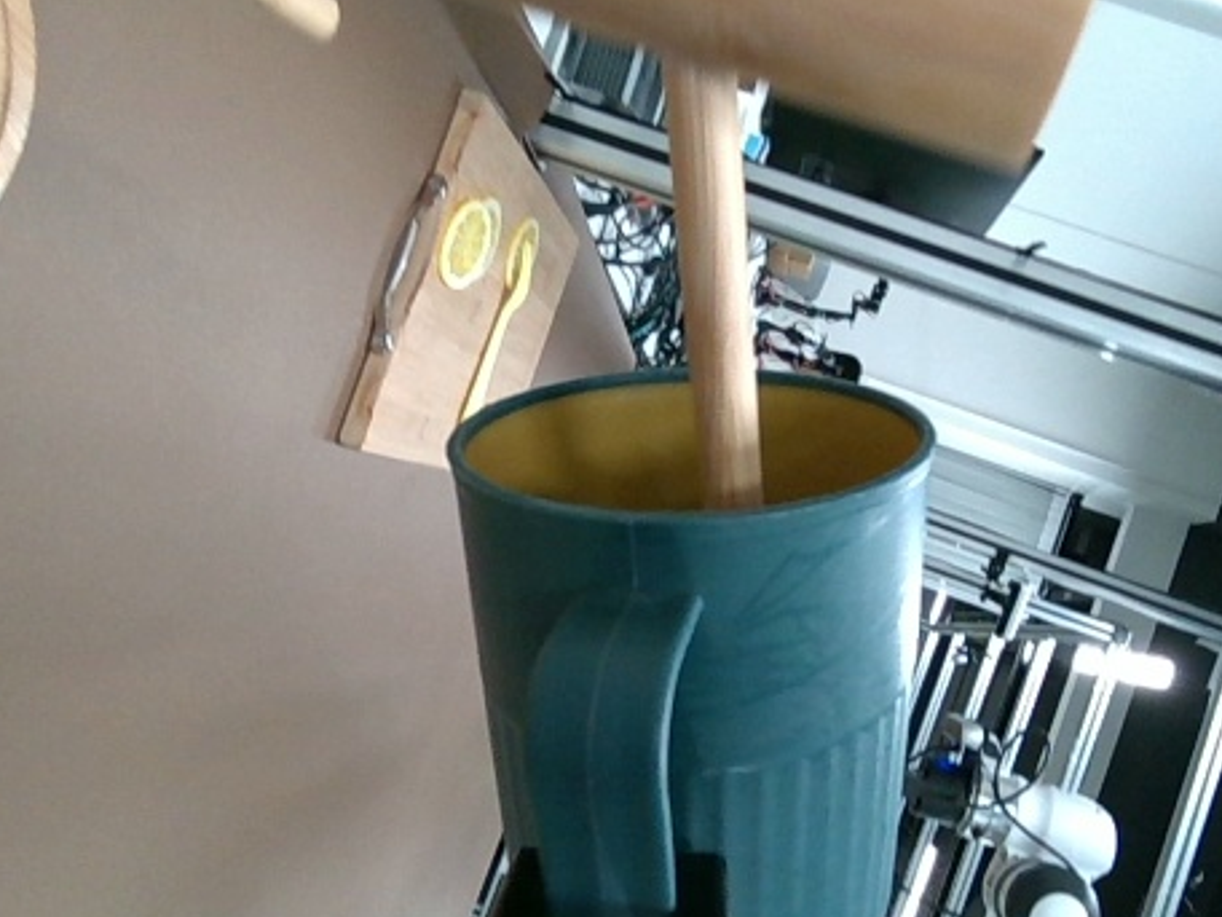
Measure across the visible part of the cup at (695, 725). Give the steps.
Physical size ≈ 6.6 cm
Opposite edges: (495, 755), (906, 695)
Apparent size = √((906 - 495)² + (755 - 695)²) = 415 px
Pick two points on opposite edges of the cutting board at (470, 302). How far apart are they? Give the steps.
Physical size ≈ 23.3 cm
Opposite edges: (415, 459), (524, 153)
Apparent size = √((524 - 415)² + (459 - 153)²) = 325 px
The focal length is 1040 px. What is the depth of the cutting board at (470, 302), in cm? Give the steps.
Depth = focal length × physical size / apparent size = 1040 × 23.3 / 325 = 74.6 cm
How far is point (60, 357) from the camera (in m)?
0.39
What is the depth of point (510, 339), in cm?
85.8
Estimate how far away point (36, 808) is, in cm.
47.9
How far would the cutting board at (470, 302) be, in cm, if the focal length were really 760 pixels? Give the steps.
Depth = focal length × physical size / apparent size = 760 × 23.3 / 325 = 54.5 cm
